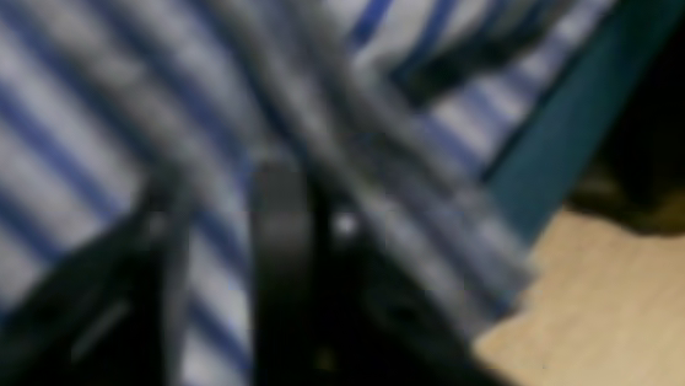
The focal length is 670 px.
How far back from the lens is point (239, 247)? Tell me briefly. It's roughly 18 centimetres from the lens.
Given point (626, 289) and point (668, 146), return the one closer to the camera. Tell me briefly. That's point (668, 146).
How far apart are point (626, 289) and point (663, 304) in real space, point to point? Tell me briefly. My estimate is 8 centimetres.
